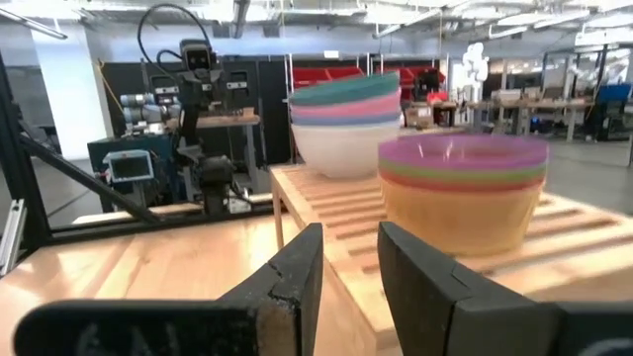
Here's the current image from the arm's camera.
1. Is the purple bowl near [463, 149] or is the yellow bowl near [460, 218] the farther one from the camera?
The purple bowl is the farther one.
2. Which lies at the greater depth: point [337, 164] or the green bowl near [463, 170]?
Farther: point [337, 164]
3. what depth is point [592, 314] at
Point [592, 314] sits about 3.5 cm away.
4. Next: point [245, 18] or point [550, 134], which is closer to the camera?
Point [245, 18] is the nearer one.
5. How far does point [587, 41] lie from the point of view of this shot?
Close to 526.0 cm.
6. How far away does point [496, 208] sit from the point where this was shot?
Looks like 20.0 cm.
